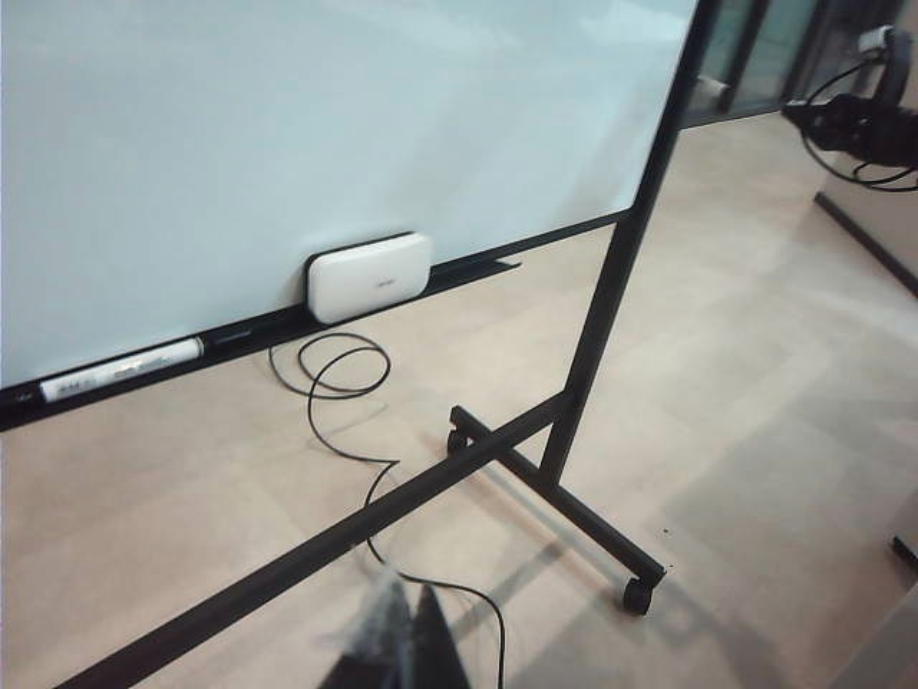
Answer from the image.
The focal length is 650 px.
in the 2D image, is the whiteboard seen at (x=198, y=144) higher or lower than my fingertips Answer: higher
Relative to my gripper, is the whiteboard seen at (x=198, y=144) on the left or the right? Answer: left
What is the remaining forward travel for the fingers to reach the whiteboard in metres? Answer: 0.377
